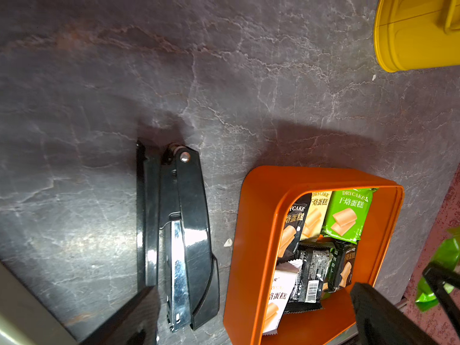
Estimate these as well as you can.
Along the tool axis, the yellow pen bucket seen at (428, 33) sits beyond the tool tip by 15.4 centimetres.
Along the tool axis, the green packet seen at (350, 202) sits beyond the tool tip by 13.7 centimetres.
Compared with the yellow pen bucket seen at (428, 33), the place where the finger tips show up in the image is lower.
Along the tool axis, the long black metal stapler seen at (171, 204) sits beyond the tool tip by 4.7 centimetres.
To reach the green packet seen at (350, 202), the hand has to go right.
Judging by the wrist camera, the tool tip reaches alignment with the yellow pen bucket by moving up.
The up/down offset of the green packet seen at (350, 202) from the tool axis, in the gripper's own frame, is 4.1 centimetres down.
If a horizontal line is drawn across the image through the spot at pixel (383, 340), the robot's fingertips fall above it.
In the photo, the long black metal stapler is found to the left of the gripper.
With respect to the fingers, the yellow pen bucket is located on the right.
